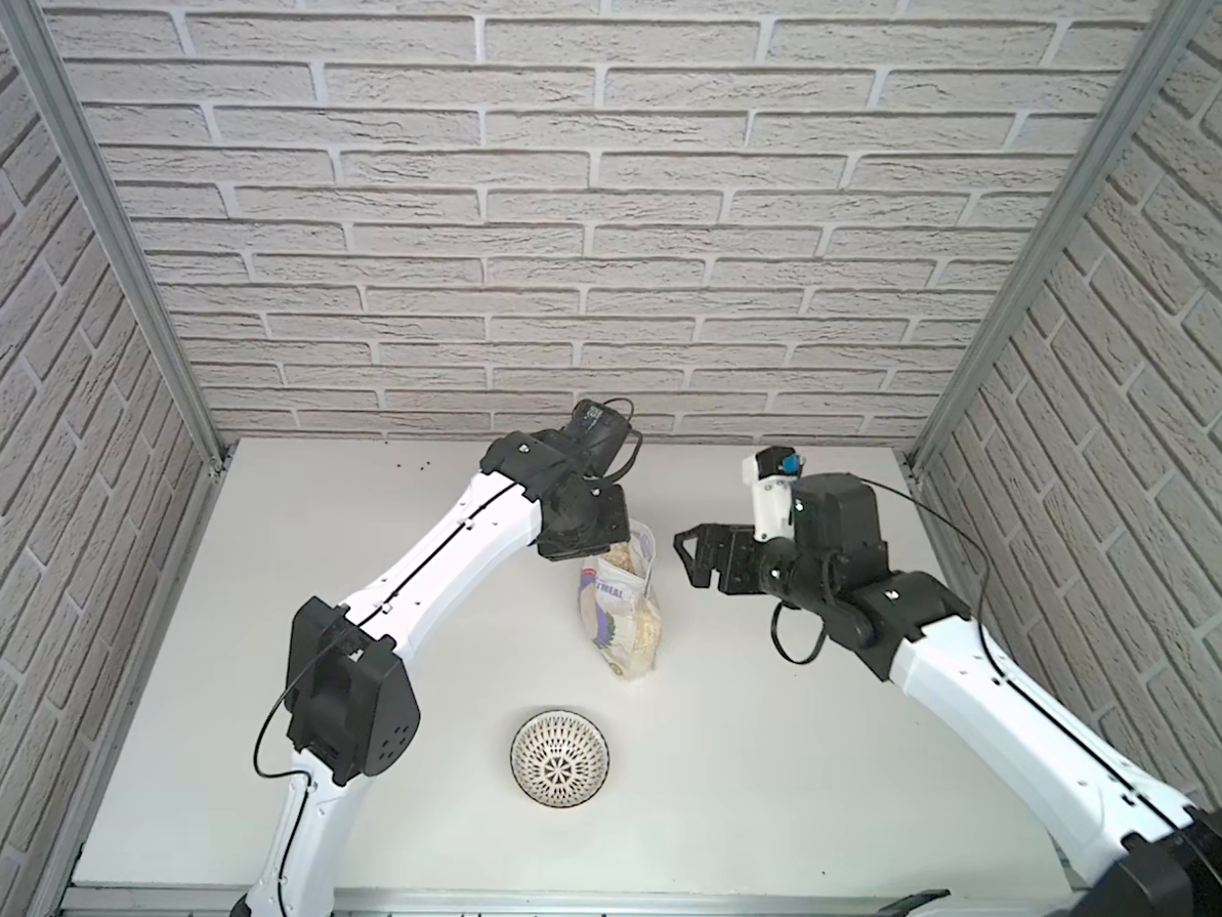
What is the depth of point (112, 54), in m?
0.81
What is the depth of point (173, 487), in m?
1.15
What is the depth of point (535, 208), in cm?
93.6
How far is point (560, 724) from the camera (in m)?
0.89
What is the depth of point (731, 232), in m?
0.97
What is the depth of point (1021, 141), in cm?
87.7
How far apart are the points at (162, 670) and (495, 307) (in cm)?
67.3
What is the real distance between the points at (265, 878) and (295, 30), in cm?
84.2
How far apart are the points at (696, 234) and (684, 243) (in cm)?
1.8
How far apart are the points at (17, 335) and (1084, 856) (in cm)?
101.7
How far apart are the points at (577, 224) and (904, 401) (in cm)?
60.9
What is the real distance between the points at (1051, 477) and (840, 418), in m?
0.32
